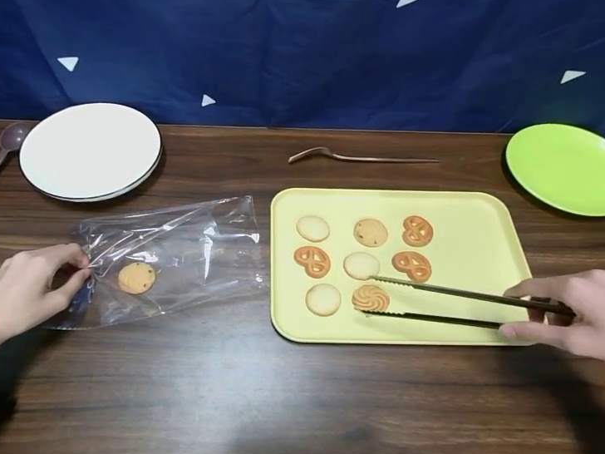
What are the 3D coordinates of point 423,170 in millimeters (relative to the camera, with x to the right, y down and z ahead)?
(171, -88, 583)

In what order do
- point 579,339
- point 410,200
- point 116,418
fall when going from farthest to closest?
1. point 410,200
2. point 116,418
3. point 579,339

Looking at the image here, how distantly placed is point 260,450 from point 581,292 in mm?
316

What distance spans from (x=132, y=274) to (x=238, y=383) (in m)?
0.181

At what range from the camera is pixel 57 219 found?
460mm

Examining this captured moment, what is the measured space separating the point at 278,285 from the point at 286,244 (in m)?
0.059

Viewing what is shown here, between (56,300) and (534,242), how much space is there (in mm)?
561

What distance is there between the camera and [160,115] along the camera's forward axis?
1.830 feet

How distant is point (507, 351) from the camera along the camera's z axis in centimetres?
45.8

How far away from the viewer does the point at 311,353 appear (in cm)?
42.4

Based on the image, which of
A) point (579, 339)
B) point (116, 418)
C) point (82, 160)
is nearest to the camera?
point (579, 339)

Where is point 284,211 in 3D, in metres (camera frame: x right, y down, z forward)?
(-0.023, -0.022, 0.505)

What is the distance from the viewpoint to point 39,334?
391 mm

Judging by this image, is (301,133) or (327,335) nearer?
(327,335)

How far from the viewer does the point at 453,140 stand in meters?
0.634

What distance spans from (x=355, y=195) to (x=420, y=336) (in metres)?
0.211

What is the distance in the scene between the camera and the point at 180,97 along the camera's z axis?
0.536 meters

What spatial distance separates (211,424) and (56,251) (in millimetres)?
242

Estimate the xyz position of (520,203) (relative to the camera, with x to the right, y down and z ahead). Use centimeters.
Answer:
(29.5, -3.4, 57.0)

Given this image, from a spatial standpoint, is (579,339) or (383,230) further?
(383,230)

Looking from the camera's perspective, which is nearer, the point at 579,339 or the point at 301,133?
the point at 579,339

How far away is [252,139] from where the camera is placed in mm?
576

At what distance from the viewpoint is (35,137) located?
1.586ft
